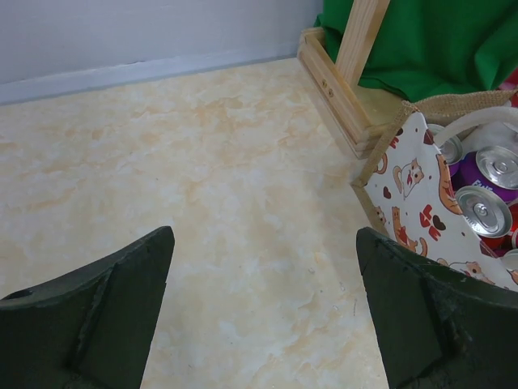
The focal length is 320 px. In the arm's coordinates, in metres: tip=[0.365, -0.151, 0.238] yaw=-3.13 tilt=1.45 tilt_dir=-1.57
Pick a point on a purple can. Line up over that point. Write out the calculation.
Purple can: pixel (490, 168)
Where the gripper would land: (256, 327)
Gap right in the picture ~ 0.230 m
Gap up in the picture ~ 0.130 m
Picture right, in the arm's axes = (cos(yaw), sin(yaw)) = (cos(-3.13), sin(-3.13)) = (-1.000, -0.012)
Picture up, in the arm's axes = (-sin(yaw), cos(yaw)) = (0.012, -1.000)
Move = gap right * picture right + gap up * picture up = 0.230 * (-1.000, -0.012) + 0.130 * (0.012, -1.000) = (-0.228, -0.133) m
New position = tip + move = (0.365, -0.151) + (-0.228, -0.133) = (0.137, -0.284) m
Distance to move = sqrt((-0.228)**2 + (-0.133)**2) = 0.264 m
Already lined up (within 0.02 m)? 0.264 >= 0.02, so no
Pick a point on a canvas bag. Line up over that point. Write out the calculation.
Canvas bag: pixel (416, 211)
Where the gripper would land: (256, 327)
Gap right in the picture ~ 0.150 m
Gap up in the picture ~ 0.087 m
Picture right, in the arm's axes = (cos(yaw), sin(yaw)) = (cos(-3.13), sin(-3.13)) = (-1.000, -0.012)
Picture up, in the arm's axes = (-sin(yaw), cos(yaw)) = (0.012, -1.000)
Move = gap right * picture right + gap up * picture up = 0.150 * (-1.000, -0.012) + 0.087 * (0.012, -1.000) = (-0.149, -0.089) m
New position = tip + move = (0.365, -0.151) + (-0.149, -0.089) = (0.216, -0.240) m
Distance to move = sqrt((-0.149)**2 + (-0.089)**2) = 0.174 m
Already lined up (within 0.02 m)? 0.174 >= 0.02, so no
